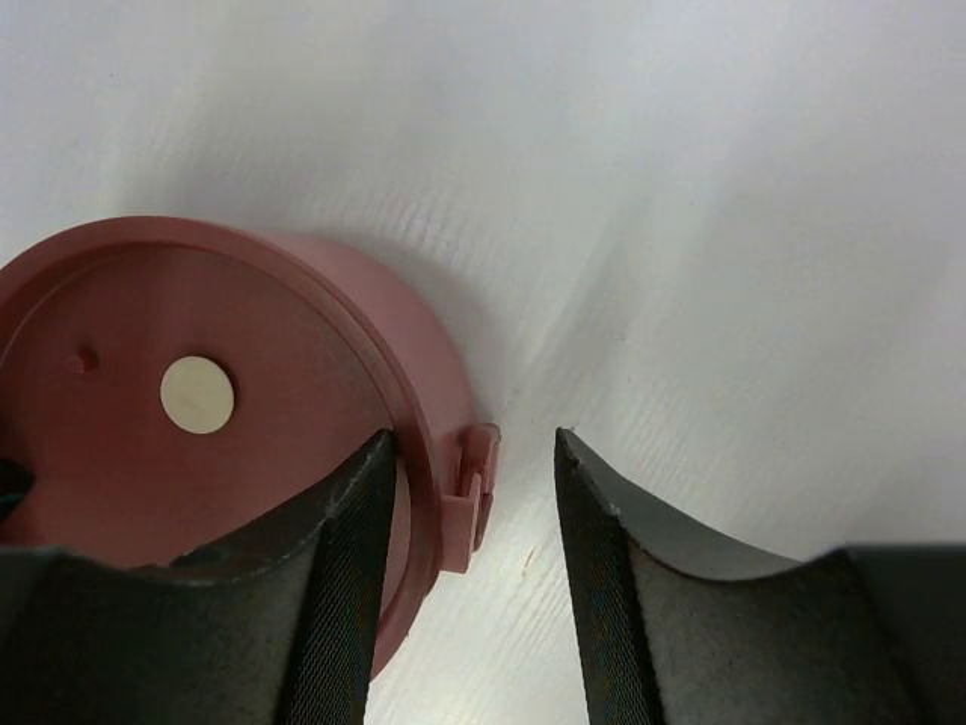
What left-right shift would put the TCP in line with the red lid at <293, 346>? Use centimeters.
4.7 cm to the left or so.
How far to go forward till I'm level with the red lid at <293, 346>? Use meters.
It's 0.024 m.
